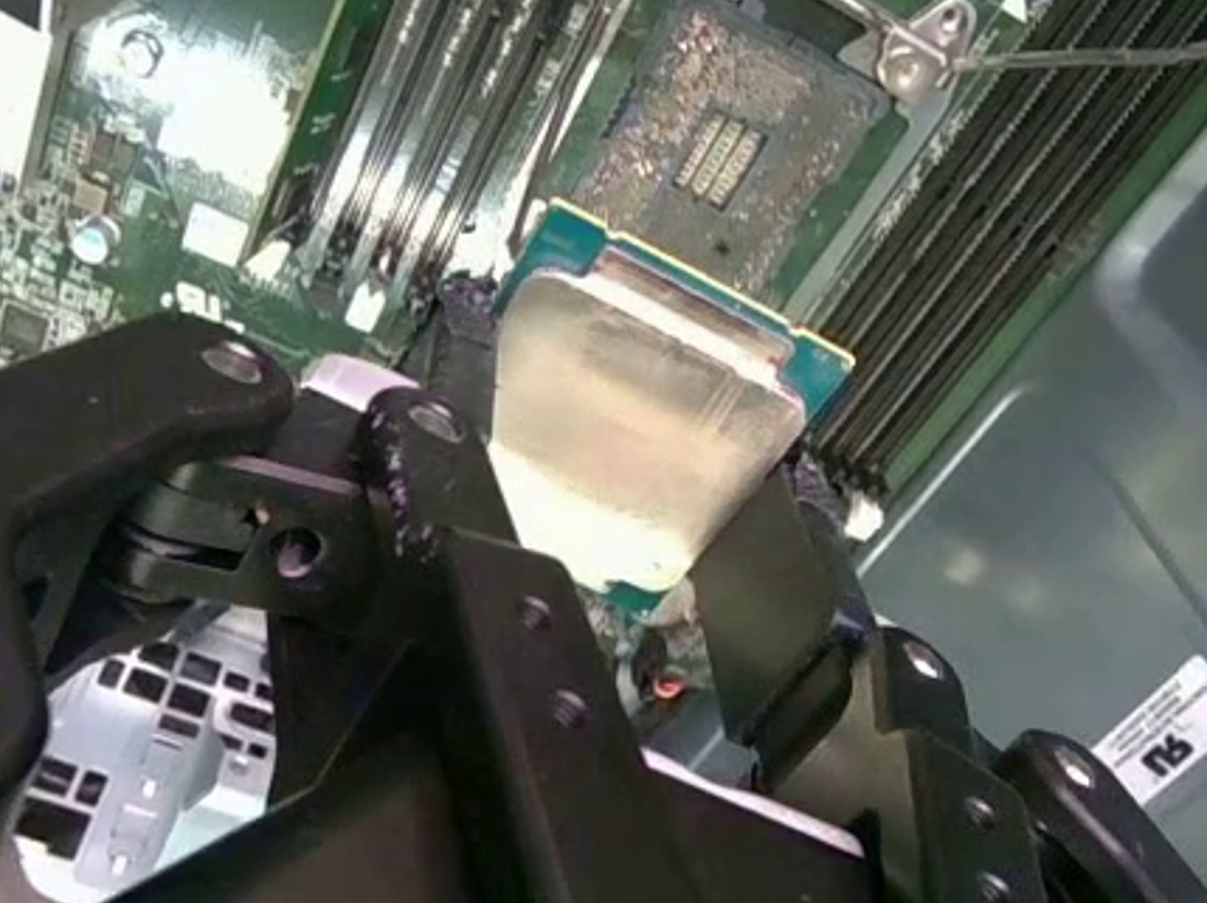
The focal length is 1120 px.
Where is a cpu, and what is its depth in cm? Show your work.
Position in the image: (640, 414)
Edge pixels: (496, 349), (753, 488)
Size in the image = sqrt((753 - 496)**2 + (488 - 349)**2) = 292 px
Physical size ~ 4.0 cm
Depth = focal length * physical size / size in the image = 1120 * 4.0 / 292 = 15.3 cm
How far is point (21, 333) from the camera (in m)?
0.275
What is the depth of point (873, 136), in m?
0.241
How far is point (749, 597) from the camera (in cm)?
14.3
